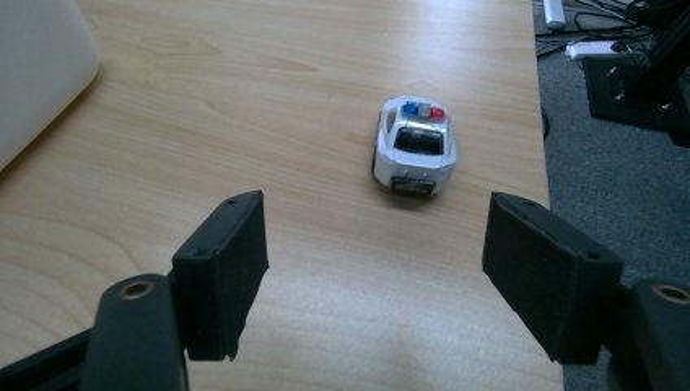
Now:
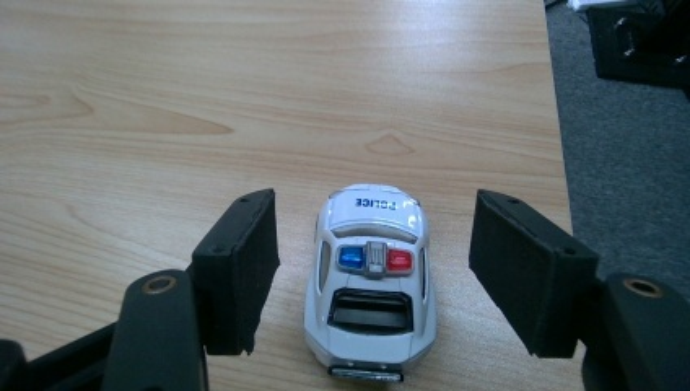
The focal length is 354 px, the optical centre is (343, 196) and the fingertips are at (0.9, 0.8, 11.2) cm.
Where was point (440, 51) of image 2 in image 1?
[456, 36]
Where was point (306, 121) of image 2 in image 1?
[367, 69]
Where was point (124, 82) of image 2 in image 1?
[240, 37]
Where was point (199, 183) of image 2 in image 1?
[296, 96]
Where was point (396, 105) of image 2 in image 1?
[426, 64]
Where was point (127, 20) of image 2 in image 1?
[239, 1]
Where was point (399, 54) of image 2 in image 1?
[428, 36]
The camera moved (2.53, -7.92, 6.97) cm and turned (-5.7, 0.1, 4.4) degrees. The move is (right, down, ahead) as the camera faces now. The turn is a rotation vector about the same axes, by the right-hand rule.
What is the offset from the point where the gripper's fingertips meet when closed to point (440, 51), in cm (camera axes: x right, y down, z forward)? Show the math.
In image 1: (456, 36)
Lens distortion: small
Corrected for the turn = (456, 36) rotated by (5.7, -0.1, -4.4) degrees = (447, -17)
Parallax in y = -17 − 51 = -68 px
Pixels from centre = -17 − 196 = -213 px
Depth = (focal length × move down − pixels from centre × move ahead) / parallax = (354 × (-7.92) − (-213) × 6.97) / (-68) = (-2803.68 − (-1484.61)) / (-68) = -1319.07 / (-68) = 19.4 cm
Right of the camera = (x − centre x) × depth / focal length = (440 − 343) × 19.4 / 354 = 5.3 cm
Down from the camera = (y − centre y) × depth / focal length = (51 − 196) × 19.4 / 354 = -7.9 cm
From the fingertips = (right, down, depth) − fingertips = (5.3, -7.9, 19.4) − (0.9, 0.8, 11.2) = (4.4, -8.7, 8.2) cm
Between the fingers? no
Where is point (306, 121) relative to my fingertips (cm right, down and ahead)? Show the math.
In image 1: (367, 69)
Lens distortion: small
Corrected for the turn = (367, 69) rotated by (5.7, -0.1, -4.4) degrees = (356, 26)
Parallax in y = 26 − 121 = -95 px
Pixels from centre = 26 − 196 = -170 px
Depth = (focal length × move down − pixels from centre × move ahead) / parallax = (354 × (-7.92) − (-170) × 6.97) / (-95) = (-2803.68 − (-1184.9)) / (-95) = -1618.78 / (-95) = 17.0 cm
Right of the camera = (x − centre x) × depth / focal length = (306 − 343) × 17.0 / 354 = -1.8 cm
Down from the camera = (y − centre y) × depth / focal length = (121 − 196) × 17.0 / 354 = -3.6 cm
From the fingertips = (right, down, depth) − fingertips = (-1.8, -3.6, 17.0) − (0.9, 0.8, 11.2) = (-2.7, -4.4, 5.8) cm
Between the fingers? no
